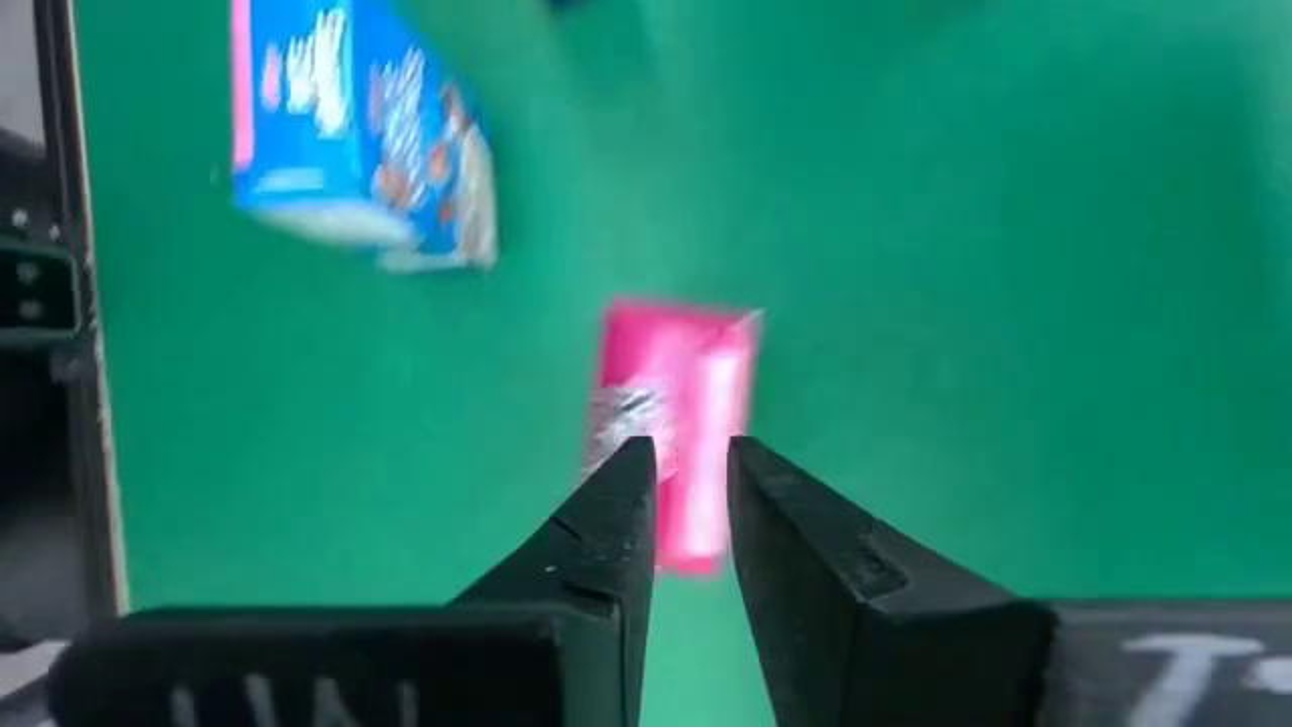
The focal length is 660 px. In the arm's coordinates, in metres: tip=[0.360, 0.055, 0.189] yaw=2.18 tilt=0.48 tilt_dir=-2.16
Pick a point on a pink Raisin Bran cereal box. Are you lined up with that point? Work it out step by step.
Pink Raisin Bran cereal box: at (679, 350)
Going straight down, the gripper lands at: (747, 439)
Offset right in the picture: about -0.014 m
Offset up in the picture: about 0.028 m
Picture right, in the arm's axes = (cos(yaw), sin(yaw)) = (cos(2.18), sin(2.18)) = (-0.572, 0.820)
Picture up, in the arm's axes = (-sin(yaw), cos(yaw)) = (-0.820, -0.572)
Move = offset right * picture right + offset up * picture up = -0.014 * (-0.572, 0.820) + 0.028 * (-0.820, -0.572) = (-0.015, -0.027) m
New position = tip + move = (0.360, 0.055) + (-0.015, -0.027) = (0.345, 0.028) m
Length of the move = sqrt((-0.015)^2 + (-0.027)^2) = 0.031 m
Lined up (within 0.02 m)? 0.031 >= 0.02, so no
